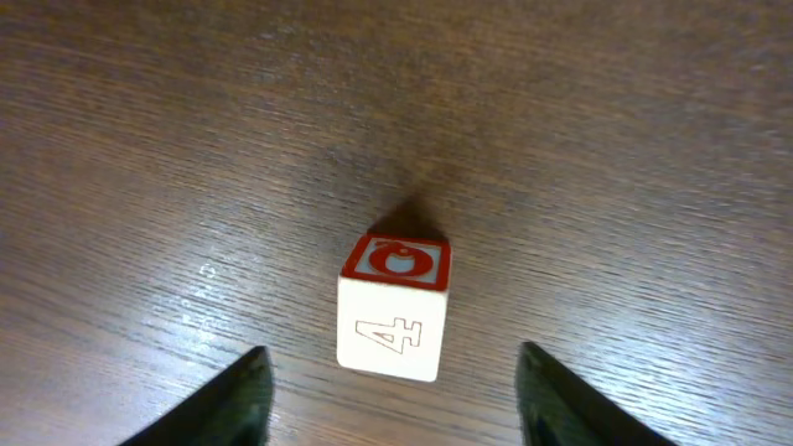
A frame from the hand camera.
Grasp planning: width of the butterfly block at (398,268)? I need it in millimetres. 28 millimetres
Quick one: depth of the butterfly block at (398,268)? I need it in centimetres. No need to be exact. 11 centimetres
